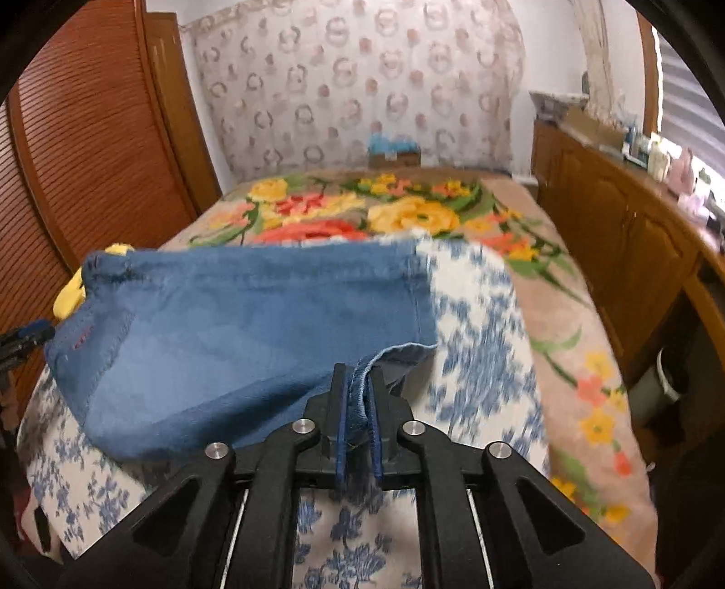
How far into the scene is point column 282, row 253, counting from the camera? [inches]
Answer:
11.4 in, roughly.
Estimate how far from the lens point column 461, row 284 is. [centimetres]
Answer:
It's about 25.9 cm away.
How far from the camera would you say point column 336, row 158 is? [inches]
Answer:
Around 73.8 in.
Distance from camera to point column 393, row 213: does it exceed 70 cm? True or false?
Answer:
true
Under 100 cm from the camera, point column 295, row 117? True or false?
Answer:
false
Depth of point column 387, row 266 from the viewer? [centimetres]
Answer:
Around 26.1 cm.
